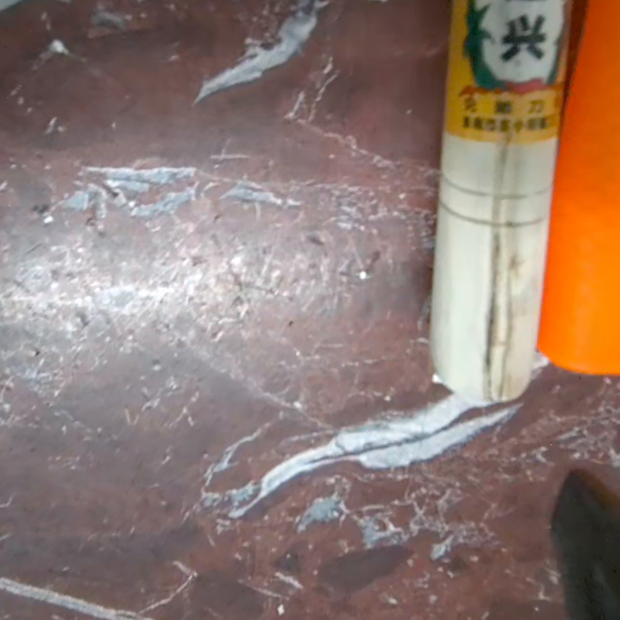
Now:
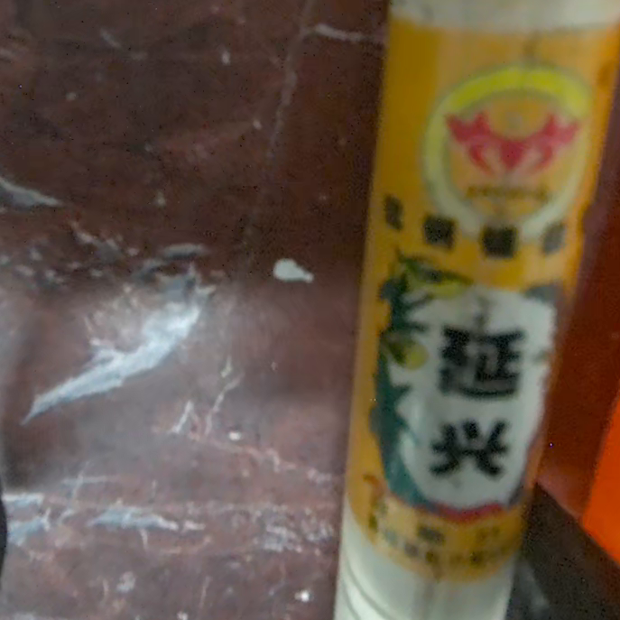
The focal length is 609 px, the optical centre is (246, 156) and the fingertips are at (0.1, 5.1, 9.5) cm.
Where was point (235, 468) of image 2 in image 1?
[326, 151]
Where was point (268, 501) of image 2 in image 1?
[345, 182]
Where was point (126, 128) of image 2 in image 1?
out of view
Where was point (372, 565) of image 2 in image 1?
[464, 157]
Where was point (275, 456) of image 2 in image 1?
[353, 142]
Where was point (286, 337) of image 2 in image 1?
[367, 43]
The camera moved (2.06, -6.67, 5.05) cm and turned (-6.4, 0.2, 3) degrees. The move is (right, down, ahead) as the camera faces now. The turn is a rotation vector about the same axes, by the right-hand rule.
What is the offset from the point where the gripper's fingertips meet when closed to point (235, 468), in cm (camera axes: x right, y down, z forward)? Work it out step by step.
Same point in image 1: (326, 151)
Lens distortion: small
Without the rotation = (326, 151) rotated by (6.4, -0.2, -3) degrees = (322, 78)
Shift in y = 78 - 468 = -390 px
Pixels from centre = 78 - 156 = -78 px
Depth = (focal length * move down - pixels from centre * move ahead) / shift = (609 * (-6.67) - (-78) * 5.05) / (-390) = (-4062.03 - (-393.9)) / (-390) = -3668.13 / (-390) = 9.4 cm
Right of the camera ~ -0.2 cm
Down from the camera ~ 4.5 cm
Offset = (right, down, depth) - fingertips = (-0.2, 4.5, 9.4) - (0.1, 5.1, 9.5) = (-0.3, -0.6, -0.1) cm
Is that point where the fingertips would close? yes
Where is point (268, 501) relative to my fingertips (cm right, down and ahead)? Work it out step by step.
Same point in image 1: (345, 182)
Lens distortion: small
Without the rotation = (345, 182) rotated by (6.4, -0.2, -3) degrees = (342, 109)
Shift in y = 109 - 501 = -392 px
Pixels from centre = 109 - 156 = -47 px
Depth = (focal length * move down - pixels from centre * move ahead) / shift = (609 * (-6.67) - (-47) * 5.05) / (-392) = (-4062.03 - (-237.35)) / (-392) = -3824.68 / (-392) = 9.8 cm
Right of the camera ~ 0.3 cm
Down from the camera ~ 5.2 cm
Offset = (right, down, depth) - fingertips = (0.3, 5.2, 9.8) - (0.1, 5.1, 9.5) = (0.2, 0.1, 0.3) cm
Is that point where the fingertips would close? yes
